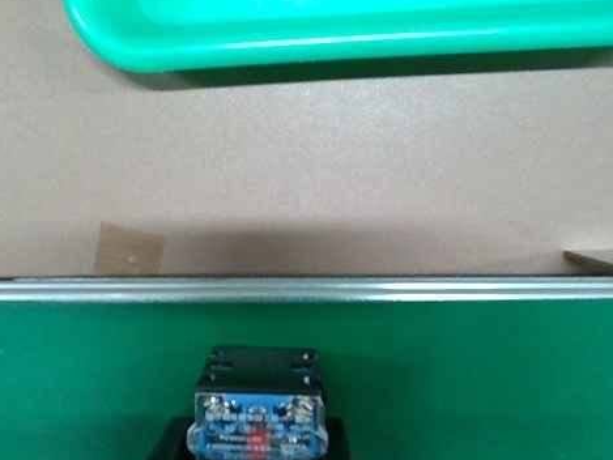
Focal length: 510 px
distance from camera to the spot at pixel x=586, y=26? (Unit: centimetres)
approx. 18.3 cm

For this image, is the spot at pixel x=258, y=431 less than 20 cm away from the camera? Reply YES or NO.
YES

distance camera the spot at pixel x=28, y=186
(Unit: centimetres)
approx. 21.9 cm

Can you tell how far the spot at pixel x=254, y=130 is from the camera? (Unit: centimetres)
approx. 21.4 cm

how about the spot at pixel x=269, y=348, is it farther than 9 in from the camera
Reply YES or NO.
NO

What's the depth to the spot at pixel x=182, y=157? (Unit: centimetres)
approx. 21.6 cm

